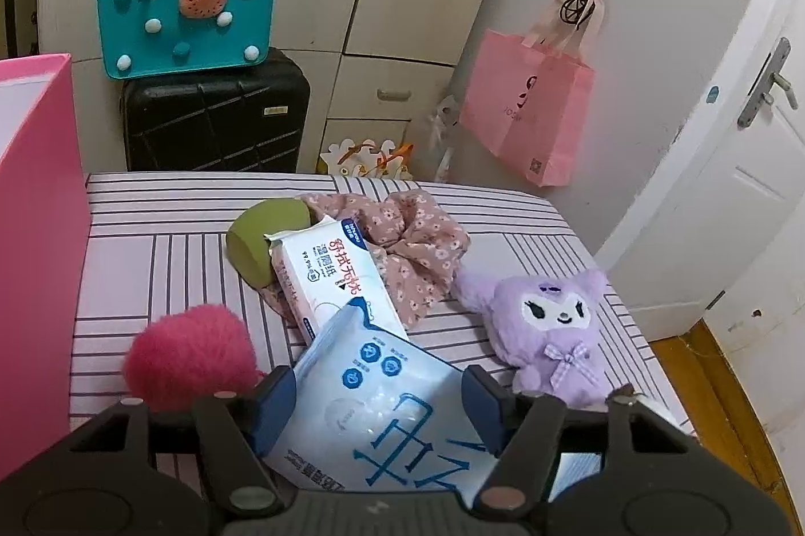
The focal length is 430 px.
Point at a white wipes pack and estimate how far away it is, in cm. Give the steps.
Position in the image: (324, 266)
Opposite edges: (290, 306), (376, 268)
Size in the image = √((376 − 290)² + (306 − 268)²) = 94 px
Actual size ≈ 4.4 cm
Depth = focal length × actual size / size in the image = 430 × 4.4 / 94 = 20.1 cm
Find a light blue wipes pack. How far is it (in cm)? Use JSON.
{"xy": [377, 421], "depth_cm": 14.8}
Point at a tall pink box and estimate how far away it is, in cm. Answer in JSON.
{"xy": [22, 261], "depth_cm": 11.0}
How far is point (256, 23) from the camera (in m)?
0.599
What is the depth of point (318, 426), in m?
0.151
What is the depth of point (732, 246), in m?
0.900
